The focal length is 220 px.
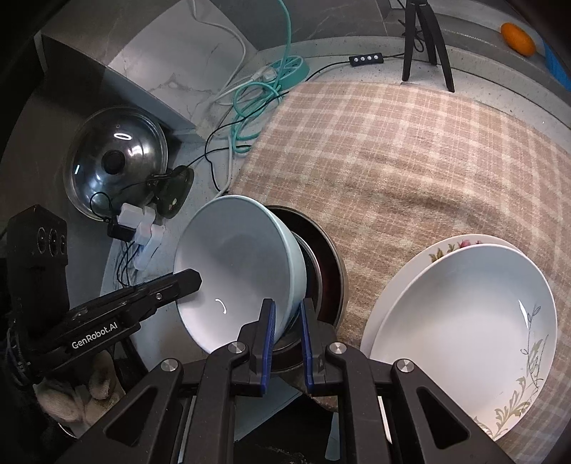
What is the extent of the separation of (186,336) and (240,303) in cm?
26.3

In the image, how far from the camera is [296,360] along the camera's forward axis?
0.157m

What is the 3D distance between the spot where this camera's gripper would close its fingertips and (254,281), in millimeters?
44

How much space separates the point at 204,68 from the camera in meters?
0.357

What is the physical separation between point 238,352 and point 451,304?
183 millimetres

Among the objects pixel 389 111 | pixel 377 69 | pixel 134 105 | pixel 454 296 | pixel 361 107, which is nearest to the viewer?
pixel 454 296

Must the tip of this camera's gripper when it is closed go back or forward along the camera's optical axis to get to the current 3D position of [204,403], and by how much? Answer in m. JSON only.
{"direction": "back", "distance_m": 0.080}

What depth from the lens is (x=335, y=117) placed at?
266 millimetres

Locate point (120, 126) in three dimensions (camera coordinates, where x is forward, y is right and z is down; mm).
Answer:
(384, -433, -318)

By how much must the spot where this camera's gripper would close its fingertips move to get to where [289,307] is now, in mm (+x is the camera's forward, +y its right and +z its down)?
(-13, 0, -5)

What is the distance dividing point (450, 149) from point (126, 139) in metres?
0.667

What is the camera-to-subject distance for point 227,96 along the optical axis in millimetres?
434

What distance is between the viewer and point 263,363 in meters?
0.073

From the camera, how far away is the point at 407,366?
0.063 m

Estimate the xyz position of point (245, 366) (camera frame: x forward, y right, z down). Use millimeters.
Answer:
(72, -15, 44)

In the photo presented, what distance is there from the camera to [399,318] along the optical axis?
14.3 cm

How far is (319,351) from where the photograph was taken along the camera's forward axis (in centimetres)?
7.7

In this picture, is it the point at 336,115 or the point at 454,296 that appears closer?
the point at 454,296

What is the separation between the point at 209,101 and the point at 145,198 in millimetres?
301

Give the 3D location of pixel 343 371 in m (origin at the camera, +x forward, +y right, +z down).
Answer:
(0.069, 0.020, 0.044)

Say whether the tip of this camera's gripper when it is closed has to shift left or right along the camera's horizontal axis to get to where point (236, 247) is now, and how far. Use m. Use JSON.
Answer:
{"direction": "left", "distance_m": 0.039}

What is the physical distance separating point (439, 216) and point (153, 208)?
1.781 ft

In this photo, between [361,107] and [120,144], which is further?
[120,144]

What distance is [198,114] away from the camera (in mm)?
413

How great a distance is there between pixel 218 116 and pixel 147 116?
20.6 cm

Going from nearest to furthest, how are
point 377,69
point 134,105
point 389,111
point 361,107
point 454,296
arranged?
point 454,296
point 389,111
point 361,107
point 377,69
point 134,105

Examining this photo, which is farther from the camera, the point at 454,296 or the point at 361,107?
the point at 361,107
